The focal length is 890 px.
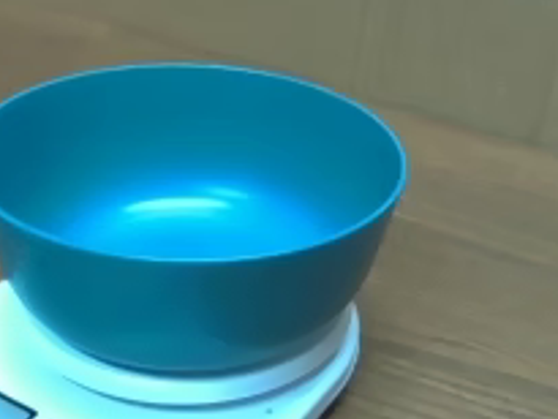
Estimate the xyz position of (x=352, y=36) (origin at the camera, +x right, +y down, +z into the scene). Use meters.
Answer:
(0.057, -0.131, 0.671)

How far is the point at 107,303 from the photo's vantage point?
29.1cm

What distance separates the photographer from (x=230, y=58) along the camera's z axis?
733mm

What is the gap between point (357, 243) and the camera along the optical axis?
0.304 metres

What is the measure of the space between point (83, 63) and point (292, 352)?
1.430 feet

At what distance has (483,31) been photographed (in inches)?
24.33

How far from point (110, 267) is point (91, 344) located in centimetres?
4.2

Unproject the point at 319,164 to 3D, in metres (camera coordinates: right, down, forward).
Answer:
(0.019, -0.020, 0.402)

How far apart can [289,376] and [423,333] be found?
0.365 ft

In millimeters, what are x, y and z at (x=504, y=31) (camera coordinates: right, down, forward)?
(158, -124, 610)

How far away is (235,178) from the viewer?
42.3cm

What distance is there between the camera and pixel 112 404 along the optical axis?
330 millimetres

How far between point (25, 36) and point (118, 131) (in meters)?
0.375

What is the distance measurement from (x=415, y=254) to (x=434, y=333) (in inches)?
2.85

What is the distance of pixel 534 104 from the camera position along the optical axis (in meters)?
0.617

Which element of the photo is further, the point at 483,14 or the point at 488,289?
the point at 483,14

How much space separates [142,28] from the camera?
2.529 ft

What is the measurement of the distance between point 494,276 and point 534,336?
0.053 meters

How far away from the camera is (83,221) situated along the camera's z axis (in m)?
0.401
